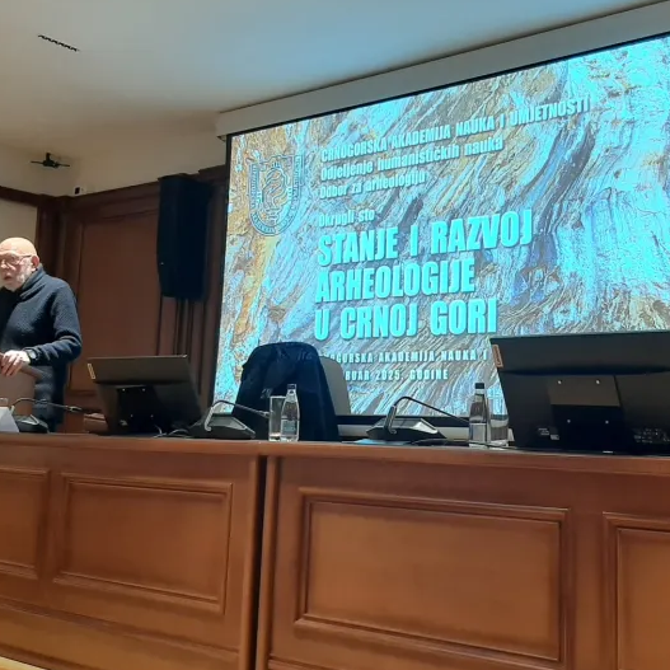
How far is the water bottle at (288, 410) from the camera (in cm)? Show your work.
Edges: (291, 384), (289, 442)
Real span across the view ≈ 17.6 cm
Apparent span = √((291 - 289)² + (442 - 384)²) = 58 px
Focal length ≈ 990 px
Depth = focal length × real span / apparent span = 990 × 17.6 / 58 = 300.4 cm
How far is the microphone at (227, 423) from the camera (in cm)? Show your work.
Edges: (201, 418), (267, 421)
Real span across the view ≈ 21.6 cm
Apparent span = √((267 - 201)² + (421 - 418)²) = 66 px
Depth = focal length × real span / apparent span = 990 × 21.6 / 66 = 324.0 cm
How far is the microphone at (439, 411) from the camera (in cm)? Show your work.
Edges: (385, 429), (455, 415)
Real span across the view ≈ 22.4 cm
Apparent span = √((455 - 385)² + (429 - 415)²) = 71 px
Depth = focal length × real span / apparent span = 990 × 22.4 / 71 = 312.3 cm
